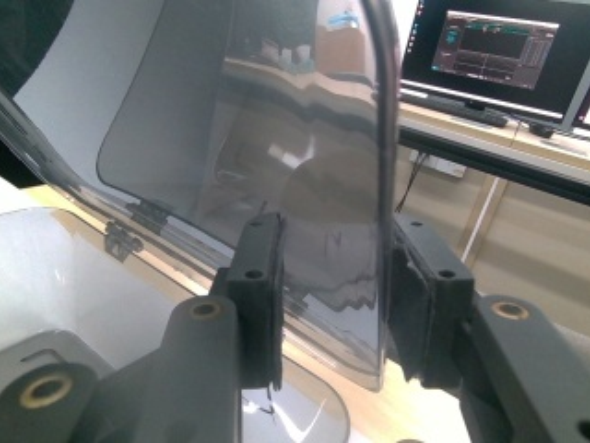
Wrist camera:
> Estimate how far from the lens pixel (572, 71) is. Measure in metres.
1.261 metres or so.
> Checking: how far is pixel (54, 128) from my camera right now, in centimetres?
Depth: 18.4 centimetres.
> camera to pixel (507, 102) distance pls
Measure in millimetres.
Pixel (507, 102) sits about 1393 millimetres away.
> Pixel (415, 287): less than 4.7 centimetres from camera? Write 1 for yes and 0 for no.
0
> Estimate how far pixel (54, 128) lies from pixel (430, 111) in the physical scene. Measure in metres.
About 1.300 metres, straight-line.
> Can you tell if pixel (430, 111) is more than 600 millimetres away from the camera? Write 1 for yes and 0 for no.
1
